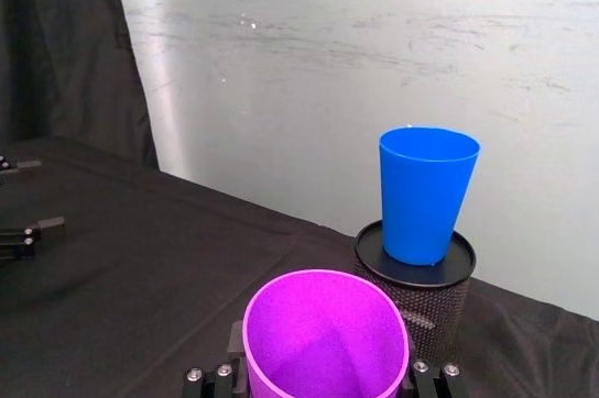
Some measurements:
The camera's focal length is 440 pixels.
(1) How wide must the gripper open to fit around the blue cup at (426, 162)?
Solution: 5.1 centimetres
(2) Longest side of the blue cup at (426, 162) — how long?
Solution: 9.5 centimetres
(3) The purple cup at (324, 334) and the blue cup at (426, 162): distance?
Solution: 13.2 centimetres
